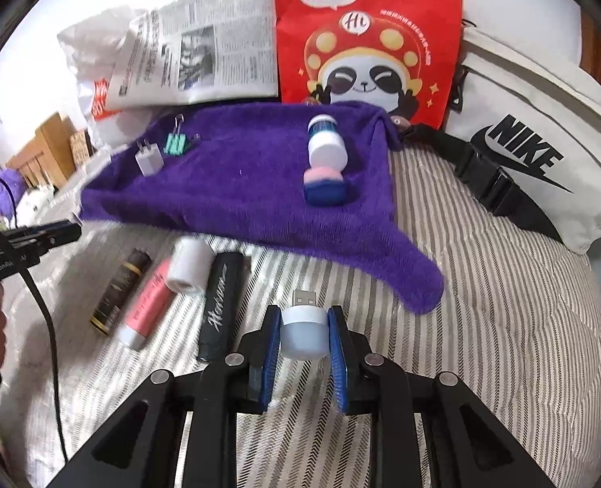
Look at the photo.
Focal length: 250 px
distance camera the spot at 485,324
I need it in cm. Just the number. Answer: 13.0
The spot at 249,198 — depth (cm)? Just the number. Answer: 21.4
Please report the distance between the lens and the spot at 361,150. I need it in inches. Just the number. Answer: 10.2
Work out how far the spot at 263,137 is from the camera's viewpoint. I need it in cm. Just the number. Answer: 28.9
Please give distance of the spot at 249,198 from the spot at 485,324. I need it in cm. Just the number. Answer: 21.7
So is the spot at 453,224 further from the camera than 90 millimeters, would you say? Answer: yes
